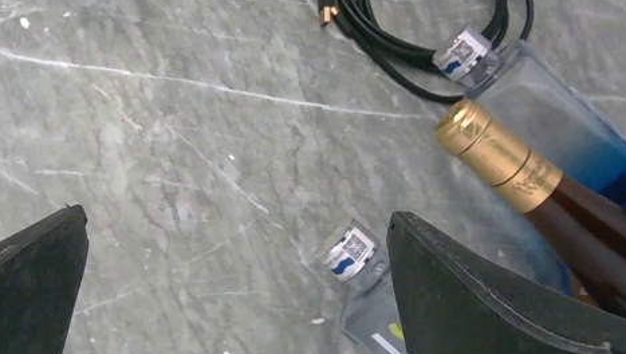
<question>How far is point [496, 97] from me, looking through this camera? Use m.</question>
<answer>Close to 0.379 m.</answer>
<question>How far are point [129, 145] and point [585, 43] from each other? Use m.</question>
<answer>About 0.393 m apart.</answer>
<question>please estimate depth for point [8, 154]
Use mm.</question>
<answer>Around 367 mm.</answer>
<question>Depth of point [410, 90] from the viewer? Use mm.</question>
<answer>Close to 460 mm.</answer>
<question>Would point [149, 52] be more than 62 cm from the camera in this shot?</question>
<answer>nope</answer>
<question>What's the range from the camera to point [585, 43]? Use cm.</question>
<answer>I'd estimate 51.9 cm.</answer>
